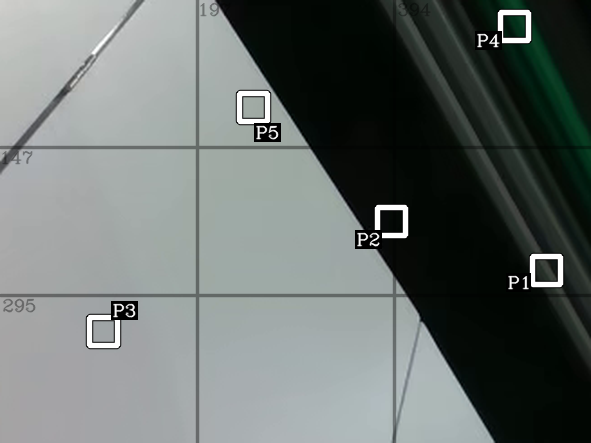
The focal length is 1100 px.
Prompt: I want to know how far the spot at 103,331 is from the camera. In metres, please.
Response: 0.66

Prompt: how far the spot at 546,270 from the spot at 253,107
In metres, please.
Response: 1.68

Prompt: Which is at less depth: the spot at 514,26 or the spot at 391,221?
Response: spot at 514,26

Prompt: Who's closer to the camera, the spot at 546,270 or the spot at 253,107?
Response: spot at 253,107

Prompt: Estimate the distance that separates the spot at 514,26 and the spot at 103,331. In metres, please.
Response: 1.74

